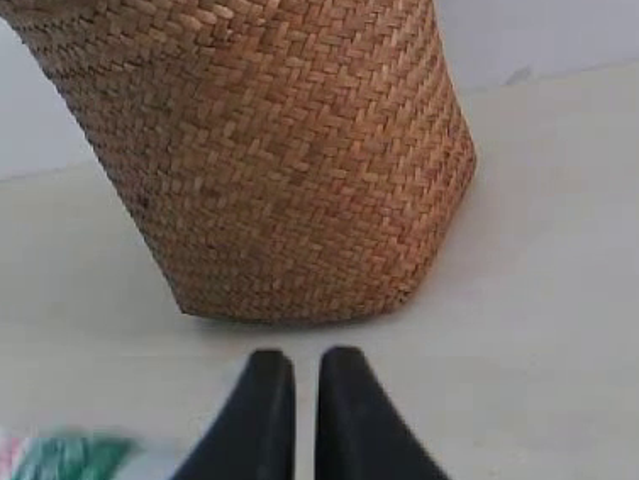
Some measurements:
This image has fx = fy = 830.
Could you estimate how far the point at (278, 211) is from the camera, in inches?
16.5 in from the camera.
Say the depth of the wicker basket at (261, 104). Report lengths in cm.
About 38.7 cm from the camera.
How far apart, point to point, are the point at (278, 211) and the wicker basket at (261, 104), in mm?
Looks like 59 mm.
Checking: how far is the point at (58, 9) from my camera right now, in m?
I'd estimate 0.379 m.
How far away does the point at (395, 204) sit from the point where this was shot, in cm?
Approximately 42.7 cm.
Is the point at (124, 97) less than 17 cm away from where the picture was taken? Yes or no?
No
